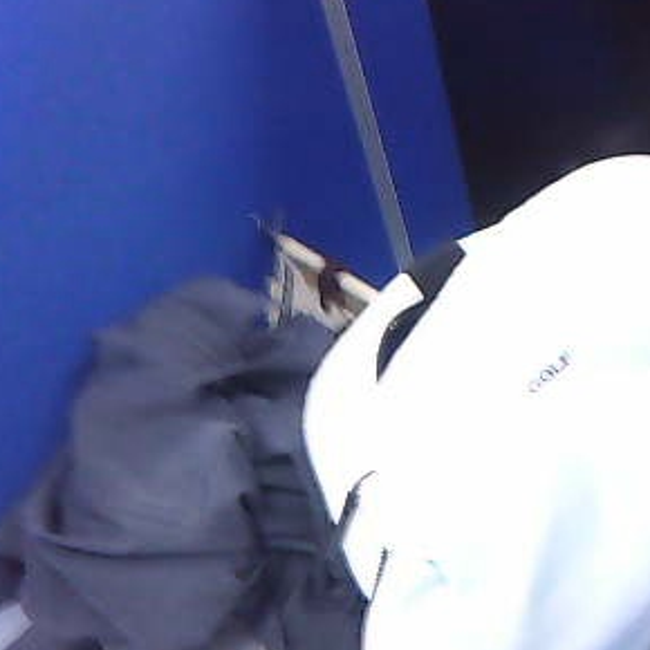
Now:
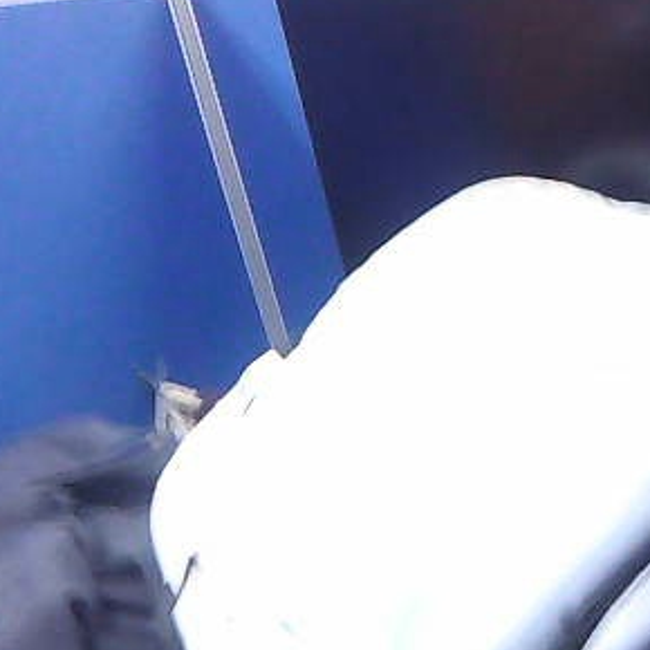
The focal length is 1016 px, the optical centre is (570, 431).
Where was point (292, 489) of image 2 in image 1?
[439, 447]
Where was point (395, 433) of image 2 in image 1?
[533, 417]
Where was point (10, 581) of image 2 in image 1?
[189, 479]
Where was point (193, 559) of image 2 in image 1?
[352, 490]
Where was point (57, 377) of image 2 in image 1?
[187, 235]
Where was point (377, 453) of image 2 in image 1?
[517, 433]
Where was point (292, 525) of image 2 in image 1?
[441, 482]
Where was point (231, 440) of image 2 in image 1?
[377, 375]
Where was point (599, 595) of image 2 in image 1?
out of view
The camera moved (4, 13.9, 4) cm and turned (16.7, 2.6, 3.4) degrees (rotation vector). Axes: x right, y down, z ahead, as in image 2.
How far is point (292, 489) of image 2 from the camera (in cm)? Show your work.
In image 1: (439, 447)
Lens distortion: small
Without the rotation = (439, 447) rotated by (-16.7, -2.6, -3.4) degrees = (394, 764)
Shift in y = 764 - 489 = 275 px
Pixels from centre = 764 - 431 = 333 px
Depth = (focal length * move down - pixels from centre * move ahead) / shift = (1016 * 13.9 - 333 * 4) / 275 = (14122.4 - 1332) / 275 = 12790.4 / 275 = 46.5 cm
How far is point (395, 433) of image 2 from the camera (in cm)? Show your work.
In image 1: (533, 417)
Lens distortion: small
Without the rotation = (533, 417) rotated by (-16.7, -2.6, -3.4) degrees = (492, 725)
Shift in y = 725 - 433 = 292 px
Pixels from centre = 725 - 431 = 294 px
Depth = (focal length * move down - pixels from centre * move ahead) / shift = (1016 * 13.9 - 294 * 4) / 292 = (14122.4 - 1176) / 292 = 12946.4 / 292 = 44.3 cm
